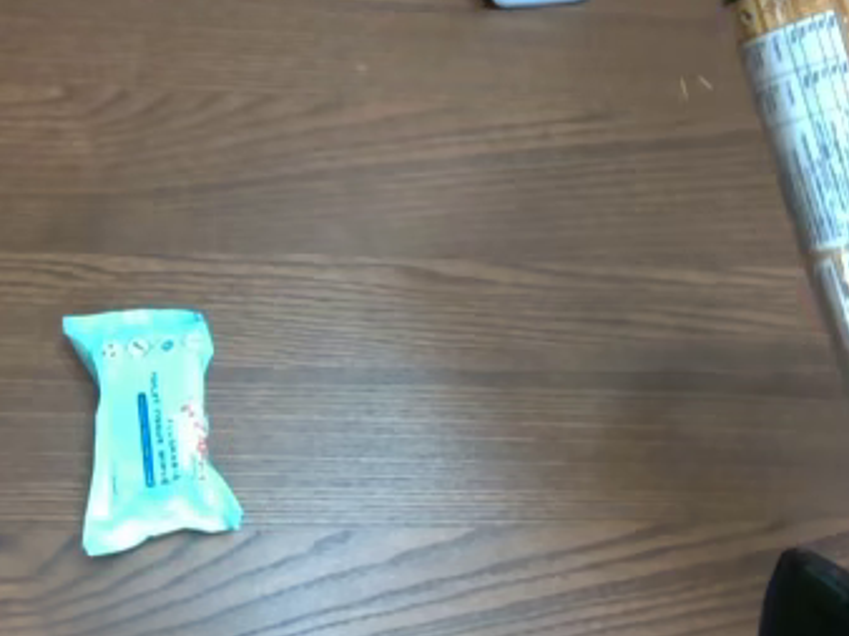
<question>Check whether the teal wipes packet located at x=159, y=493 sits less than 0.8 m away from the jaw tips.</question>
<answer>yes</answer>
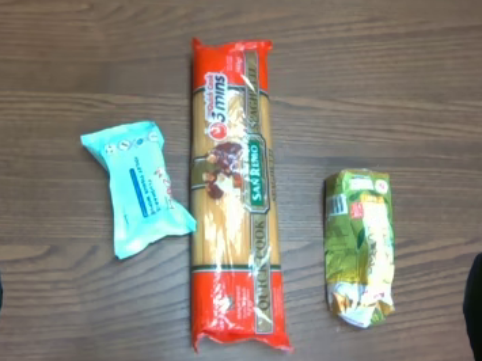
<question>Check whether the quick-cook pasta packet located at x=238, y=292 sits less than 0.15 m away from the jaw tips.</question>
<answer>no</answer>
